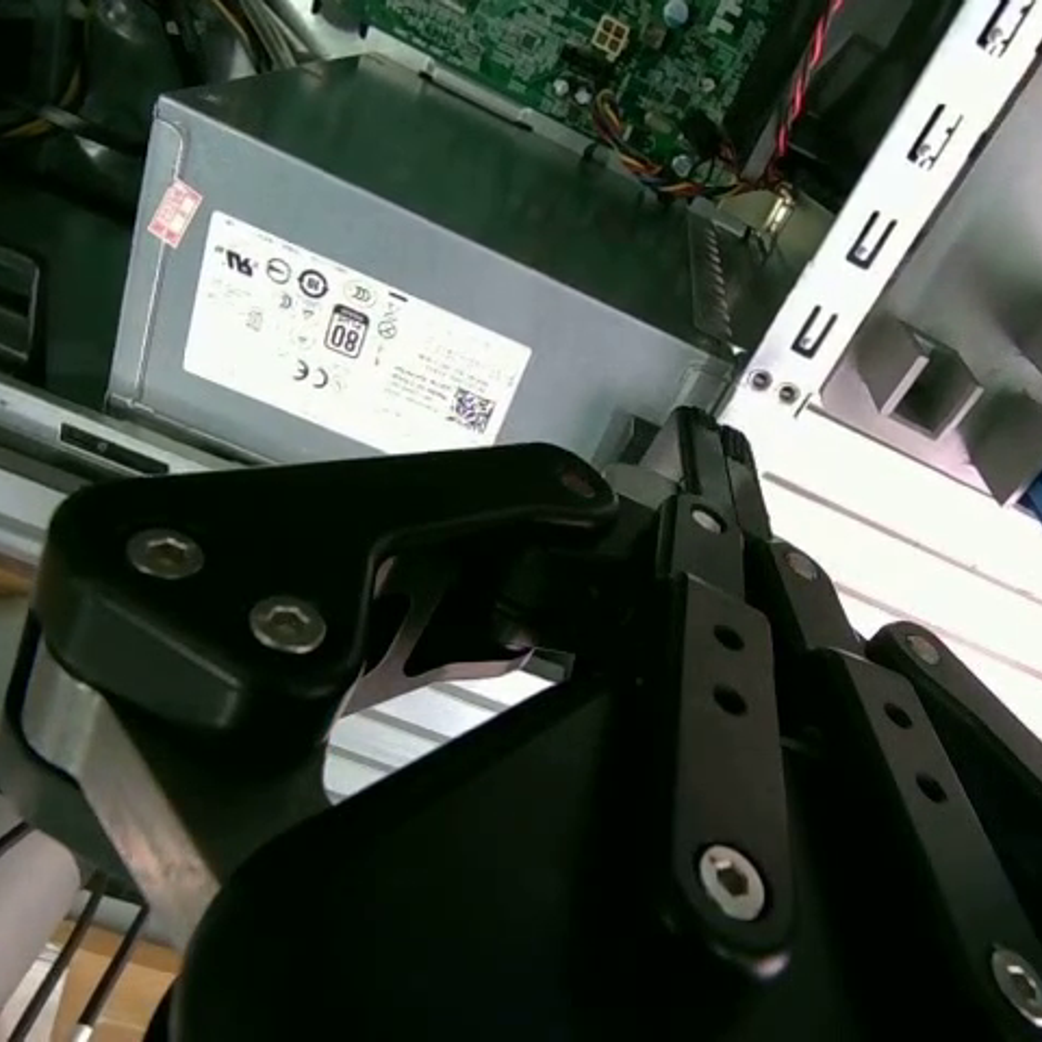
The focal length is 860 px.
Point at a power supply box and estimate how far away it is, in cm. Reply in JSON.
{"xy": [378, 270], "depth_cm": 19.7}
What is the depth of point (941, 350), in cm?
35.0
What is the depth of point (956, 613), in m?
0.442
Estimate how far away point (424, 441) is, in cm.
22.0
